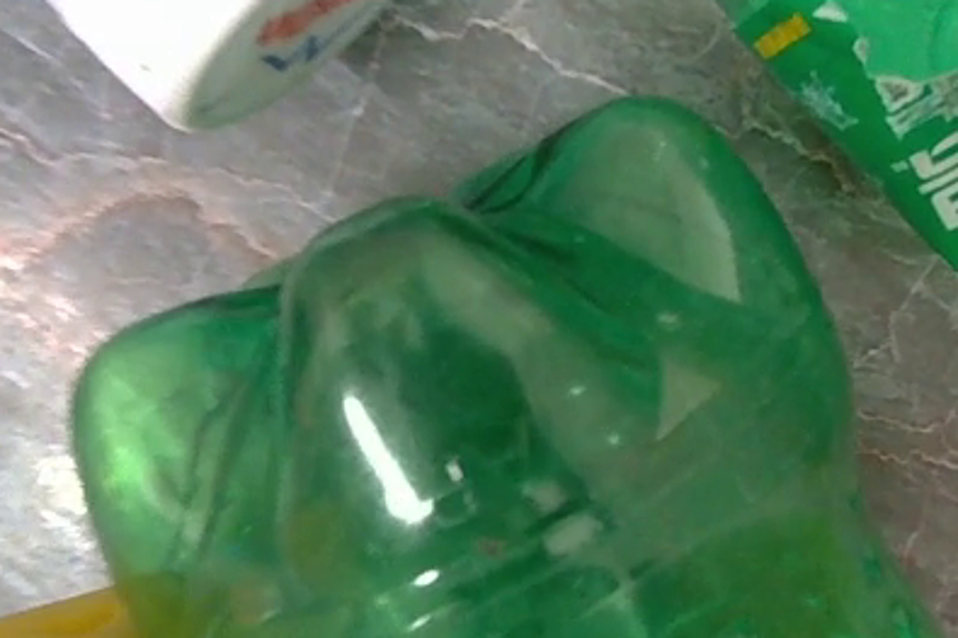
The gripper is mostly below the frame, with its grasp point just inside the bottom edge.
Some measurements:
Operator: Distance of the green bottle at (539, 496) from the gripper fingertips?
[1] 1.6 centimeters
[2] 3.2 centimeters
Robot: 2
